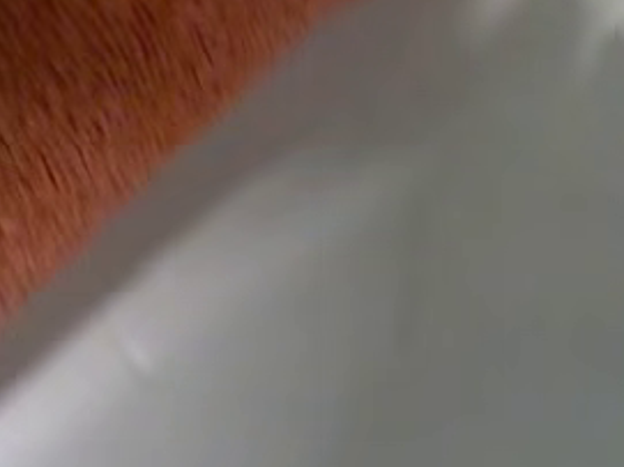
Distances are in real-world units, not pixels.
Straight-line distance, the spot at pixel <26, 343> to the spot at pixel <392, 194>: 5.7 centimetres.
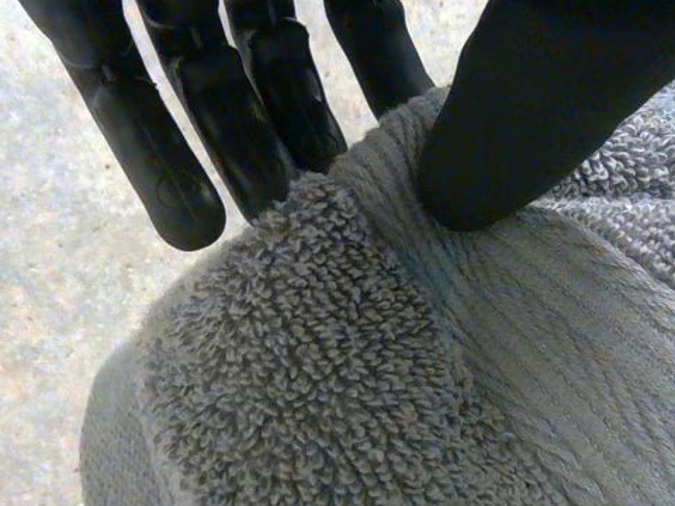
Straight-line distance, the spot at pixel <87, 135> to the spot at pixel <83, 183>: 5.1 centimetres.
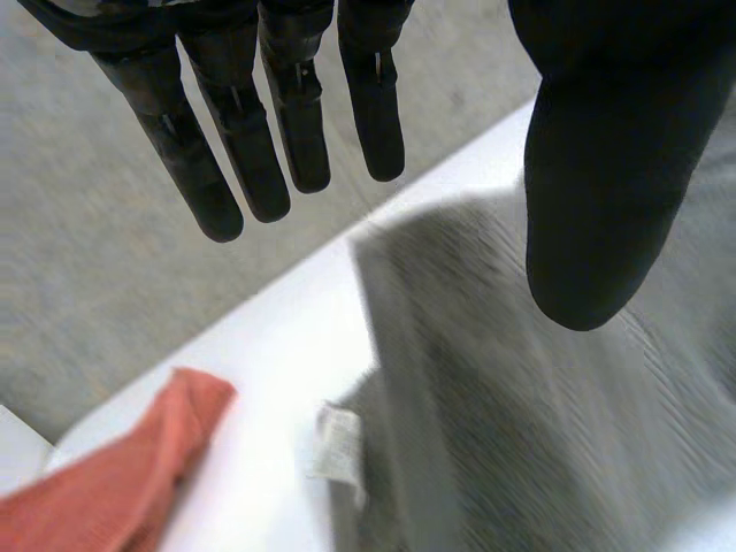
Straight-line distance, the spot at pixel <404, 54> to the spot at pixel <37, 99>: 48.8 centimetres.
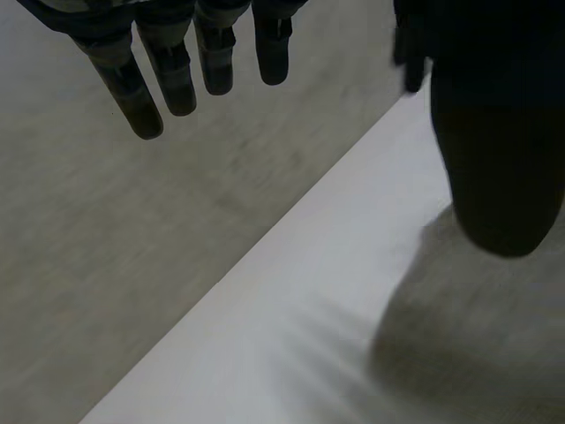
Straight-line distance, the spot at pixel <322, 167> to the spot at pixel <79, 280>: 52.7 centimetres.
